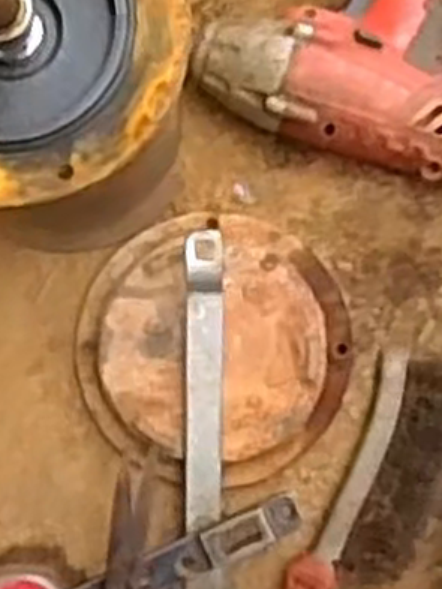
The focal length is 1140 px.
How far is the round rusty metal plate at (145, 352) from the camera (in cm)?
64.4
